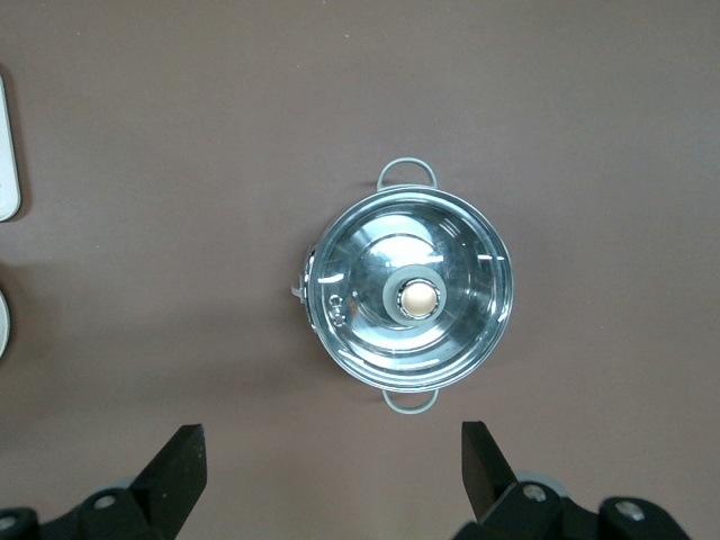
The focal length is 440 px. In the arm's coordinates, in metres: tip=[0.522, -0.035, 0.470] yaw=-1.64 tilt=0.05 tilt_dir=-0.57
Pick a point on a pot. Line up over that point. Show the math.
Pot: at (403, 289)
Going straight down, the gripper lands at: (344, 295)
Offset right in the image ≈ 0.065 m
Offset up in the image ≈ 0.019 m
Image right, in the arm's axes = (cos(yaw), sin(yaw)) = (cos(-1.64), sin(-1.64)) = (-0.069, -0.998)
Image up, in the arm's axes = (-sin(yaw), cos(yaw)) = (0.998, -0.069)
Move = offset right * image right + offset up * image up = 0.065 * (-0.069, -0.998) + 0.019 * (0.998, -0.069) = (0.014, -0.066) m
New position = tip + move = (0.522, -0.035) + (0.014, -0.066) = (0.536, -0.101) m
Length of the move = sqrt(0.014^2 + (-0.066)^2) = 0.067 m
Lined up already (within 0.02 m)? 0.067 >= 0.02, so no
